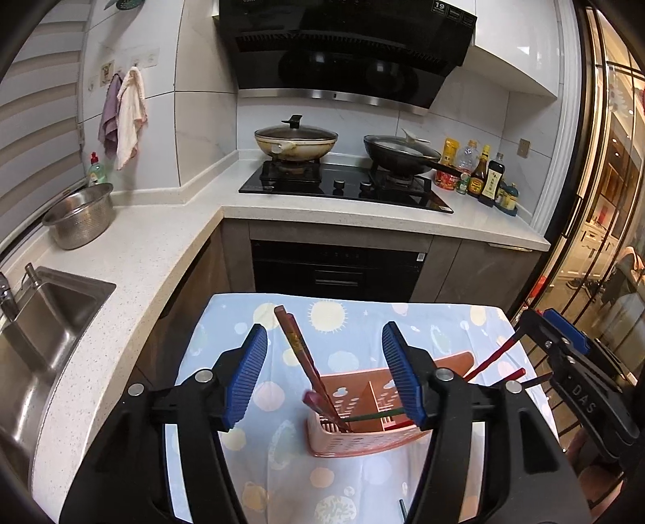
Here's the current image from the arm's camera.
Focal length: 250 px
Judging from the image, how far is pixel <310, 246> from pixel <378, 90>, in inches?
30.2 inches

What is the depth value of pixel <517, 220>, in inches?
36.0 inches

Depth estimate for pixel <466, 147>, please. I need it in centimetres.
105.2 centimetres

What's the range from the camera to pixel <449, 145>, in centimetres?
106.3 centimetres

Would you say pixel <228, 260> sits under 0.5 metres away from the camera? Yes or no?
no

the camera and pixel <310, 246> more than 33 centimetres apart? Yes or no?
yes

